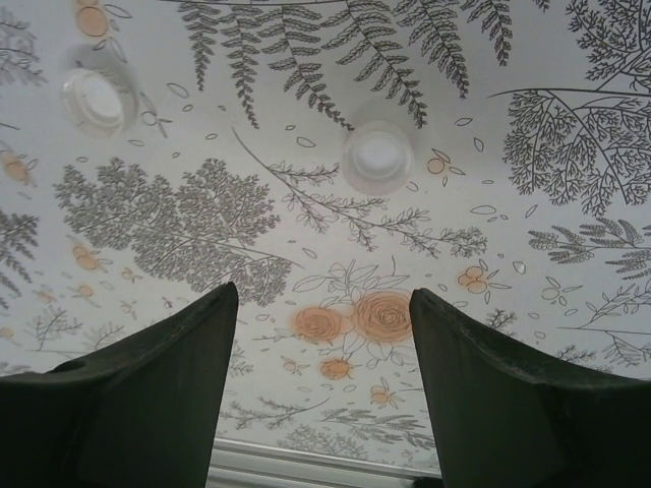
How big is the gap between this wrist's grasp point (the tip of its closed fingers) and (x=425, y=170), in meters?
0.075

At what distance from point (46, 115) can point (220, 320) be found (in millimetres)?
145

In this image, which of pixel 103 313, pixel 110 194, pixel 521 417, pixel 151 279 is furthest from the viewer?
pixel 103 313

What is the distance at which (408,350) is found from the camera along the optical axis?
9.43 inches

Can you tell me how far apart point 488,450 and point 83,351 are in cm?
29.1

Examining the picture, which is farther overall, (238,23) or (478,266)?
(478,266)

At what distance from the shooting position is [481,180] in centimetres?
17.8

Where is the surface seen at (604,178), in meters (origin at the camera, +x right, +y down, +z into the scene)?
(0.119, -0.028, 0.171)

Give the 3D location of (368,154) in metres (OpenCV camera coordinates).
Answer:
(0.018, -0.039, 0.175)

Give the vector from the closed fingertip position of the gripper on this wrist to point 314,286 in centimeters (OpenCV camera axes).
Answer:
(-0.5, 0.5, 7.3)

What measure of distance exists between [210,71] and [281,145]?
42 mm

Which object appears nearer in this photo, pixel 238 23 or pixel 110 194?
pixel 238 23

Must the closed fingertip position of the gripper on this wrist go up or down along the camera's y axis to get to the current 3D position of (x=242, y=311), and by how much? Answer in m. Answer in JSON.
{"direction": "down", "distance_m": 0.022}

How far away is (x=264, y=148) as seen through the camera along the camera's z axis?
18.3 centimetres

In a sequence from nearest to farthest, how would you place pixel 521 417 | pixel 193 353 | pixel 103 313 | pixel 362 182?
1. pixel 521 417
2. pixel 193 353
3. pixel 362 182
4. pixel 103 313

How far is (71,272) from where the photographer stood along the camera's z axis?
0.792 ft

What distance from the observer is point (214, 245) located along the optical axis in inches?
8.51

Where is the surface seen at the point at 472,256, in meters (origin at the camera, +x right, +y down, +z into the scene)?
(0.072, 0.007, 0.200)

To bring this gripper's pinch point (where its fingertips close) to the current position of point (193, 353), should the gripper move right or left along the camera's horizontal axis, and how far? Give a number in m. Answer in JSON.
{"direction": "left", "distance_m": 0.032}

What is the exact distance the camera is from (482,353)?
3.29 inches

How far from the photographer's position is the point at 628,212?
0.177 metres

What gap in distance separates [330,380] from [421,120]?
17.6 cm

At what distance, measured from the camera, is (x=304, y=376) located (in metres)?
0.264

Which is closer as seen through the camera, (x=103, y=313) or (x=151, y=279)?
(x=151, y=279)

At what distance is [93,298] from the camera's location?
25.0 centimetres

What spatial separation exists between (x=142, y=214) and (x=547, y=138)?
0.645ft

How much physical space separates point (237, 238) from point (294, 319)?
0.061 meters
